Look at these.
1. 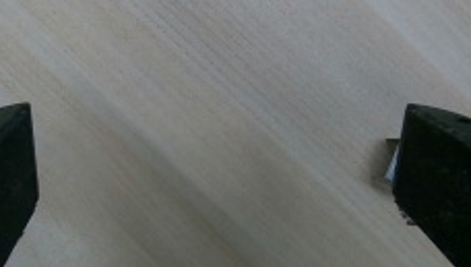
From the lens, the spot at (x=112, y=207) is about 4.9 in away.
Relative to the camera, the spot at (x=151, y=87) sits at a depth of 5.0 in.
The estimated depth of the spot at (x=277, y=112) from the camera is 5.3 in.
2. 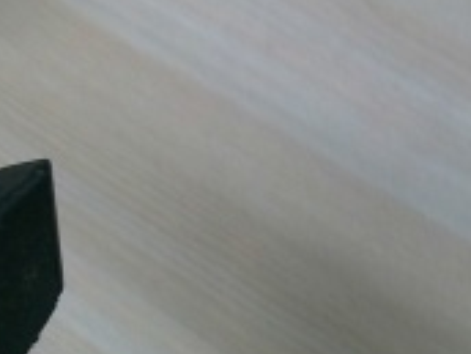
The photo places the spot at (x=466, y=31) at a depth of 7.2 in.
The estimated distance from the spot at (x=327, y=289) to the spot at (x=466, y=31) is 3.6 in.
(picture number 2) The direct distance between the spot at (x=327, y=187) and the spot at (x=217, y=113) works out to 1.6 in.
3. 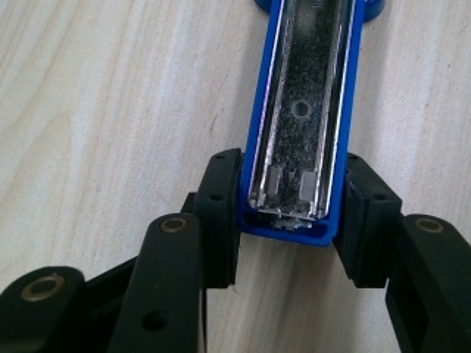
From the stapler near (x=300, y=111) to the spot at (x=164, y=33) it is 2.9 in.
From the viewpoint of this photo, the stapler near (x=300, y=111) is 3.4 in away.
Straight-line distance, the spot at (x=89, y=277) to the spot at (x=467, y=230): 5.2 in.
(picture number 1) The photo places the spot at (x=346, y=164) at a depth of 5.4 in.
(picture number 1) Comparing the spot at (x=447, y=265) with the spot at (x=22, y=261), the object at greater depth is the spot at (x=447, y=265).
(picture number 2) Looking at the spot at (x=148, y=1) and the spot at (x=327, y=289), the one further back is the spot at (x=148, y=1).
